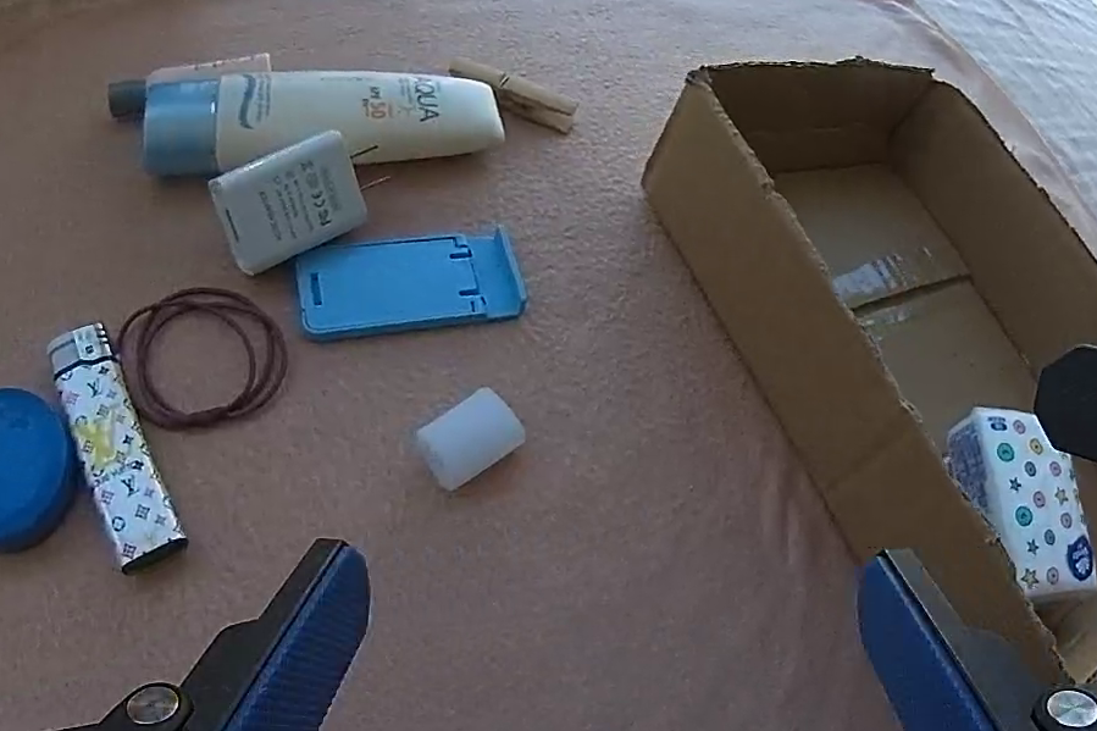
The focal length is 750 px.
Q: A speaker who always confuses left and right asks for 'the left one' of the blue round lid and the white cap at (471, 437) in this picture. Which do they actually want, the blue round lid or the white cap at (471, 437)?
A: the white cap
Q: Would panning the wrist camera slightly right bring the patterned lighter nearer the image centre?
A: no
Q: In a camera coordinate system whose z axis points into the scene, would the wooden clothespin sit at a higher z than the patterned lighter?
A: yes
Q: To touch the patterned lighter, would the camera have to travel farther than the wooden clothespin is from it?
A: no
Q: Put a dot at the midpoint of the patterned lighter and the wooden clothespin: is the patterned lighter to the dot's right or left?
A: left
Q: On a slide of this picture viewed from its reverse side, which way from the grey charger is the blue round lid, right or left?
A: right
